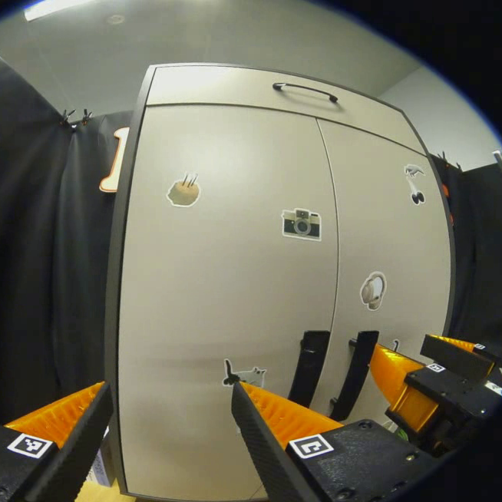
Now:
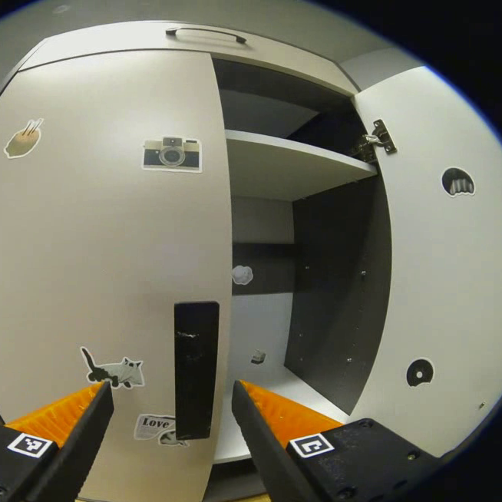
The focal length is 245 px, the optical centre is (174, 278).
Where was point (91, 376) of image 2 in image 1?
[226, 381]
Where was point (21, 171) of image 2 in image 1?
[185, 220]
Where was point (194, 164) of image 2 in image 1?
[316, 234]
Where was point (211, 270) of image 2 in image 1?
[320, 309]
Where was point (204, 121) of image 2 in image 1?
[321, 196]
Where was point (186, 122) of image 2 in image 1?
[308, 195]
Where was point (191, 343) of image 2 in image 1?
[310, 356]
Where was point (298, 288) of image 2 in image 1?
hidden
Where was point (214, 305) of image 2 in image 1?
[327, 333]
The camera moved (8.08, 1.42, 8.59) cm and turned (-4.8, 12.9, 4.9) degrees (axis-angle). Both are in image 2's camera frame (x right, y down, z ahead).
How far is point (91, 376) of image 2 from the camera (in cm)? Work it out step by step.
In image 1: (226, 381)
Lens distortion: too large to triangulate
Depth by eye ≈ 18.7 cm
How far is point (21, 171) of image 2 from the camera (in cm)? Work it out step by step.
In image 1: (185, 220)
Lens distortion: too large to triangulate
Depth by eye ≈ 16.2 cm
